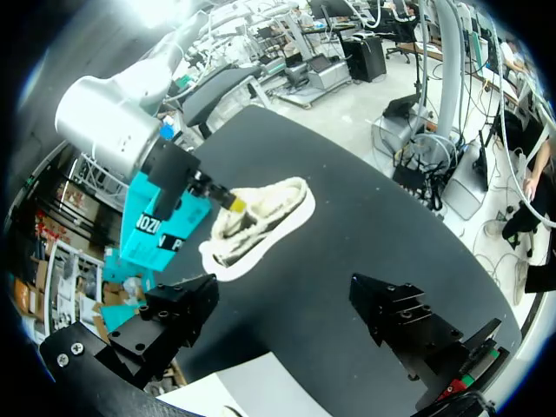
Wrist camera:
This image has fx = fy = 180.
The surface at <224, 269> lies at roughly 32cm from the camera.
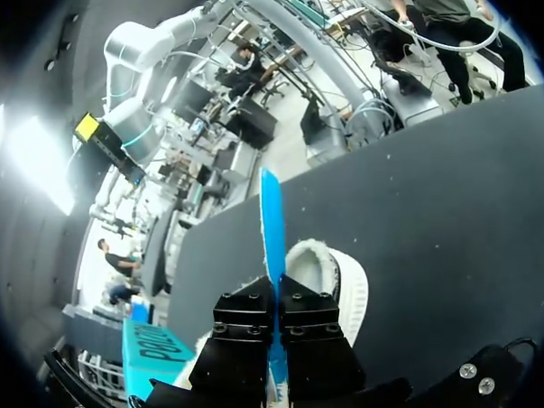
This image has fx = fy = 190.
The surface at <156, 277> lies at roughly 98cm from the camera.
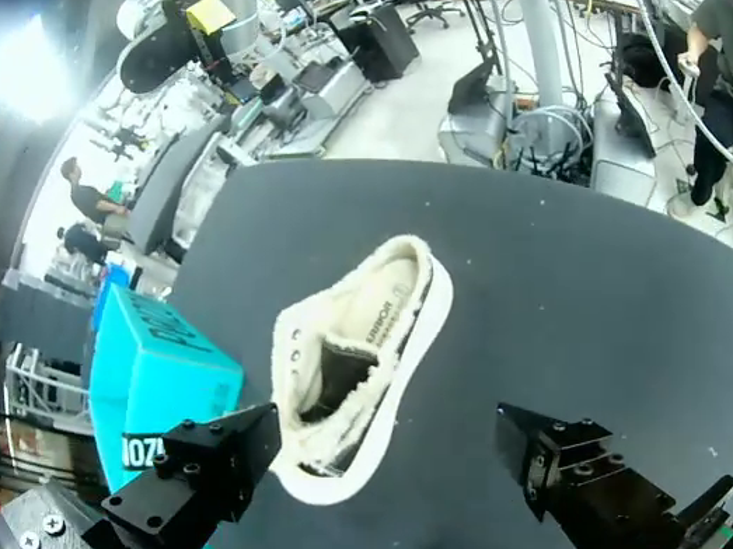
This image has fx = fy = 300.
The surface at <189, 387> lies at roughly 29cm from the camera.
